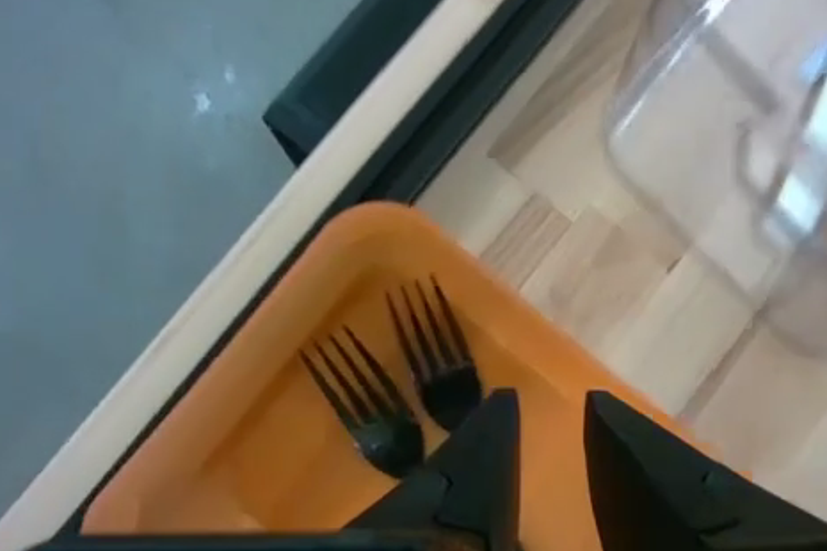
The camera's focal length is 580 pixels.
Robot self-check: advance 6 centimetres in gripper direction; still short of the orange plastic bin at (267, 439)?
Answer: Yep
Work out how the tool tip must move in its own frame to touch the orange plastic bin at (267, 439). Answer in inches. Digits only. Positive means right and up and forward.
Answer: [-3.8, -2.4, 3.3]
